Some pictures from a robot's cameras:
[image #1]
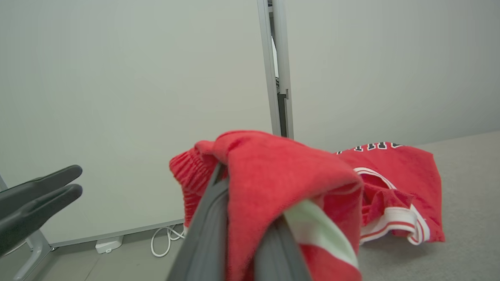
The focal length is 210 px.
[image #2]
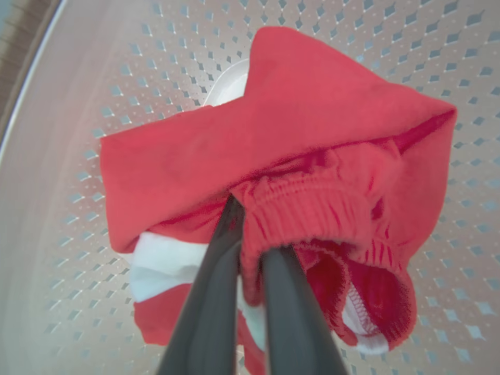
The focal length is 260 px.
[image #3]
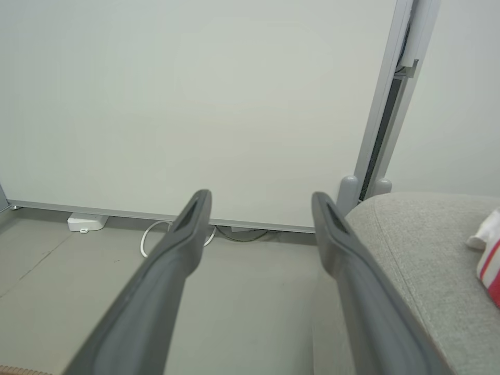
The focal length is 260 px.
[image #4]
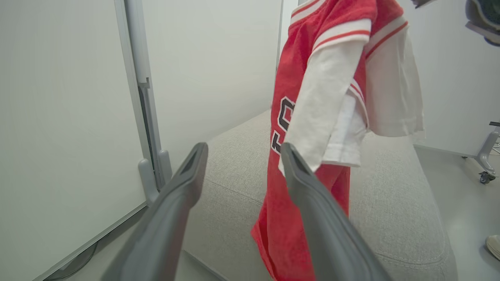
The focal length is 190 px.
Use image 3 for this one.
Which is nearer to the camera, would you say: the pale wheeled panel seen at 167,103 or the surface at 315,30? the surface at 315,30
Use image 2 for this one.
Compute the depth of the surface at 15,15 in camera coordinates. roughly 9.2 centimetres
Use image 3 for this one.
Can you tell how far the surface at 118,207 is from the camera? roughly 71.5 centimetres
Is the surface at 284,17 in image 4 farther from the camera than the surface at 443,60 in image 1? yes
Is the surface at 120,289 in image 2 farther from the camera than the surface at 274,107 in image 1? no
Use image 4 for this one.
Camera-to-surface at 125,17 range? roughly 50.0 centimetres
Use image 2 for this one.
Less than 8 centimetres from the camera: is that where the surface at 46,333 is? no
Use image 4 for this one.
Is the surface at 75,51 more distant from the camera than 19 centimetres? yes
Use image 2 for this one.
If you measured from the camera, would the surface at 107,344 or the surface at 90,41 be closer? the surface at 90,41
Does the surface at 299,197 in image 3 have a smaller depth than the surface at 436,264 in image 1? no
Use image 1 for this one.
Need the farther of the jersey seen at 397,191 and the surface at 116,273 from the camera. the surface at 116,273
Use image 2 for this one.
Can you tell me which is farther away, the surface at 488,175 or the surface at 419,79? the surface at 419,79
